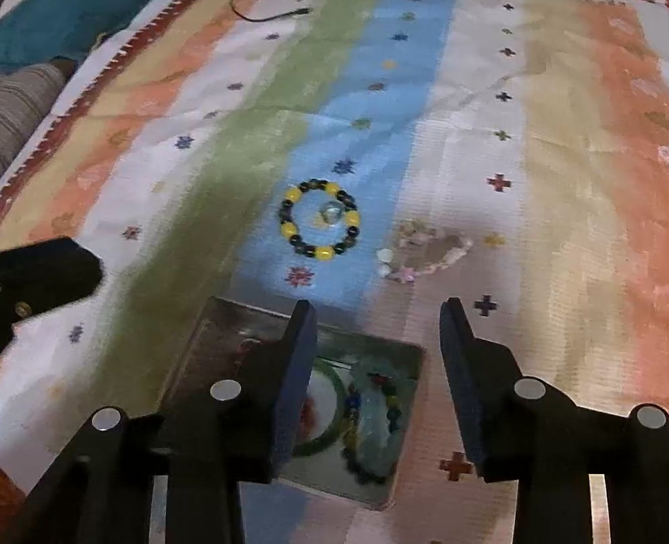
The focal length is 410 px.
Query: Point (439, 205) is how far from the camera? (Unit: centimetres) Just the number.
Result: 32.5
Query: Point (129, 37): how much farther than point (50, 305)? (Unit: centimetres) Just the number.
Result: 51.9
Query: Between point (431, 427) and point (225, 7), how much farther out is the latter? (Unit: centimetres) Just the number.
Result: 36.1
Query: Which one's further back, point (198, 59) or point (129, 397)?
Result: point (198, 59)
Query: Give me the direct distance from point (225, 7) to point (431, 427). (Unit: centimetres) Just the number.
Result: 72.0
